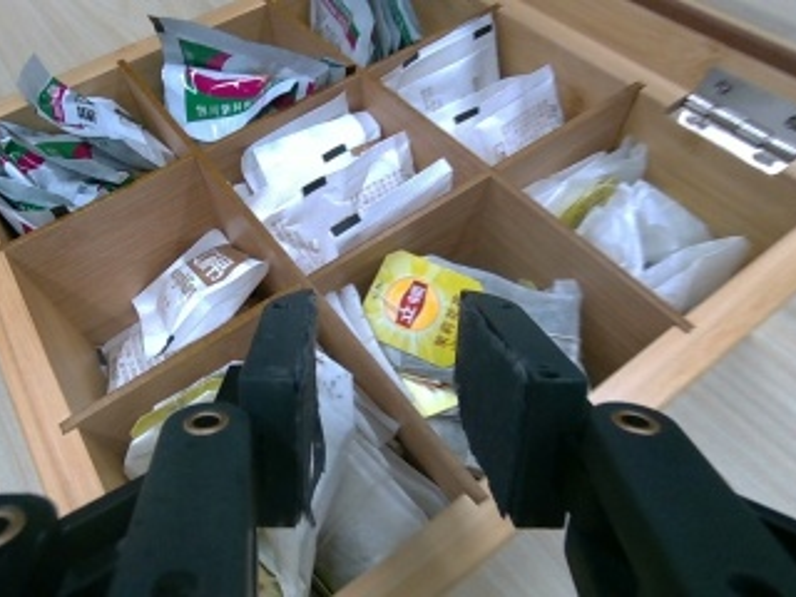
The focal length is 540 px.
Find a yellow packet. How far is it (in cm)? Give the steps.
Position in the image: (416, 289)
Endpoints: (402, 348), (435, 268)
Size in the image = √((435 − 402)² + (348 − 268)²) = 87 px
True size ≈ 2.6 cm
Distance = focal length × true size ÷ size in the image = 540 × 2.6 ÷ 87 = 16.1 cm
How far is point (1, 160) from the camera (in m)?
0.19
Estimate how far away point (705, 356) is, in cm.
13.0
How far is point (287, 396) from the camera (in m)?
0.07
